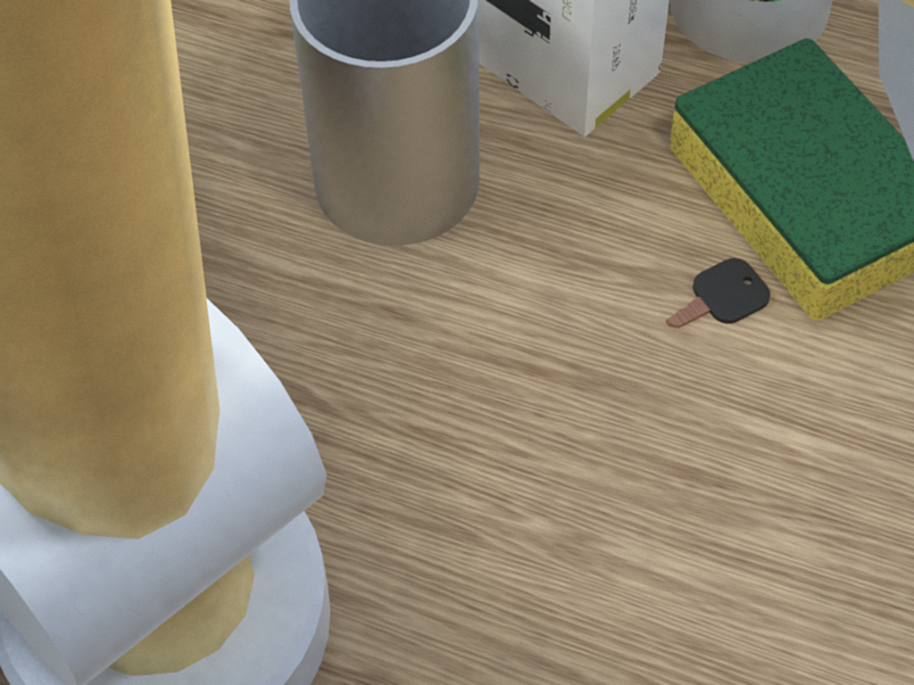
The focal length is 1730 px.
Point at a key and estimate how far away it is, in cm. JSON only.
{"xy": [724, 294], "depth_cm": 73.0}
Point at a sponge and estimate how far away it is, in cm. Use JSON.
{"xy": [803, 174], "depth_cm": 72.6}
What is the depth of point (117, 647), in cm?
53.4
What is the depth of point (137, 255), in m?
0.389
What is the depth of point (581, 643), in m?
0.648
